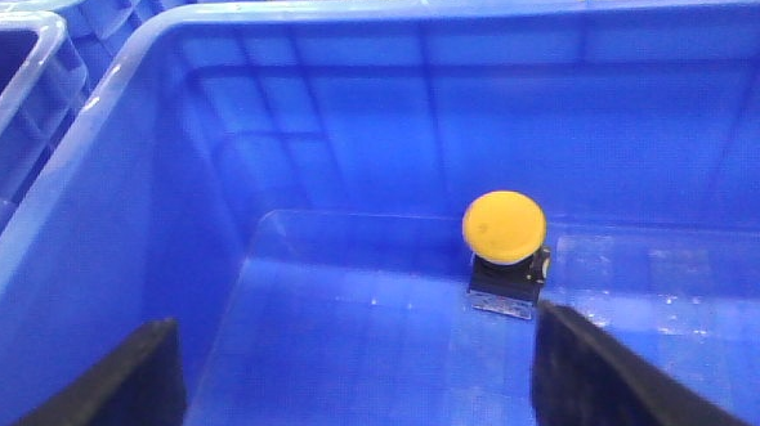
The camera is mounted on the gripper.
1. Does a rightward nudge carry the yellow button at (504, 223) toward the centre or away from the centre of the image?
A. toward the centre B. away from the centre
B
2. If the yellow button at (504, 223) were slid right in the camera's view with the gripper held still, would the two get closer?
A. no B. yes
A
